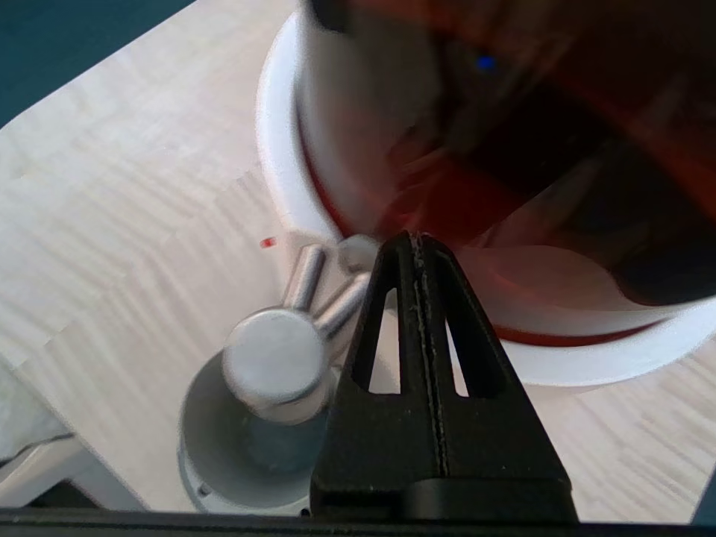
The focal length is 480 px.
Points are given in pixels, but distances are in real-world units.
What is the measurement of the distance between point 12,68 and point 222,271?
708 mm

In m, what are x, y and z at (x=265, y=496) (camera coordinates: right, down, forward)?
(-0.042, 0.104, 0.218)

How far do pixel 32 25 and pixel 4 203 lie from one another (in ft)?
2.100

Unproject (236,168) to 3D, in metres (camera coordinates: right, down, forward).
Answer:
(-0.110, -0.090, 0.433)

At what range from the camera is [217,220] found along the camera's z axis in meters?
0.413

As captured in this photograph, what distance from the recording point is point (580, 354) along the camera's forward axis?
15.0cm

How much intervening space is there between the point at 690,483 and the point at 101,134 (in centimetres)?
57.6

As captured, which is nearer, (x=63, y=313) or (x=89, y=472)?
(x=63, y=313)

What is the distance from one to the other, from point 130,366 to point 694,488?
1.462 ft

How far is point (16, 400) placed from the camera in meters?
1.072

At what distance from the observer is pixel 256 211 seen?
0.418 m

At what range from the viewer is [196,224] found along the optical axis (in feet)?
1.346

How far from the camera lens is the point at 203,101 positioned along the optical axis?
17.98 inches

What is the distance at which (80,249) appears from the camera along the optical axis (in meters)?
0.396

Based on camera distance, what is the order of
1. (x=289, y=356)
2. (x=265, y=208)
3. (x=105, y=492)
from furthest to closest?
1. (x=105, y=492)
2. (x=265, y=208)
3. (x=289, y=356)

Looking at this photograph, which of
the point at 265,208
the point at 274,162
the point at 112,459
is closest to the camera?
the point at 274,162

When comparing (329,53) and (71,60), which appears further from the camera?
(71,60)

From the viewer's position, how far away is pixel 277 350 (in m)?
0.115

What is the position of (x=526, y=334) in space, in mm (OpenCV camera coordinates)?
(53, 21, 150)

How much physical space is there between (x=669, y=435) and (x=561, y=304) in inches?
13.03

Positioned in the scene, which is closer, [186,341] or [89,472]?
[186,341]

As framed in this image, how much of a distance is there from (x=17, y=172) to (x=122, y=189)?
9.1 centimetres

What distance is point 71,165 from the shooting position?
0.423m
